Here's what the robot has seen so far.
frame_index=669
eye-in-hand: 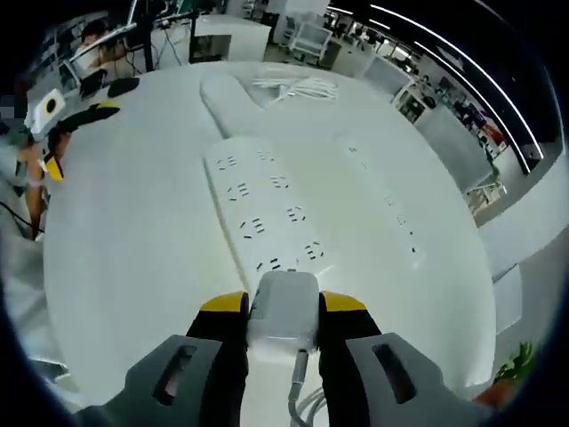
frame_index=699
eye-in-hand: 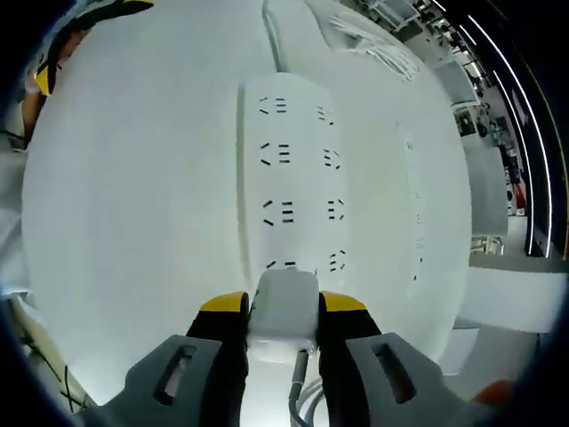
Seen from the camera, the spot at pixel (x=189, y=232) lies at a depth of 14.2 centimeters.
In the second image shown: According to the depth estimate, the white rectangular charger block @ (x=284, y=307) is 8.6 centimeters from the camera.
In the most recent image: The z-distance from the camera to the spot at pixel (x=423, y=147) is 28.2 centimeters.
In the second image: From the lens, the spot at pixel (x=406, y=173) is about 24.4 centimeters away.
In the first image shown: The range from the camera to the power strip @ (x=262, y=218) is 18.8 centimeters.
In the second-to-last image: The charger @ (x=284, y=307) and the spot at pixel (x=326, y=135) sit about 33.7 centimeters from each other.
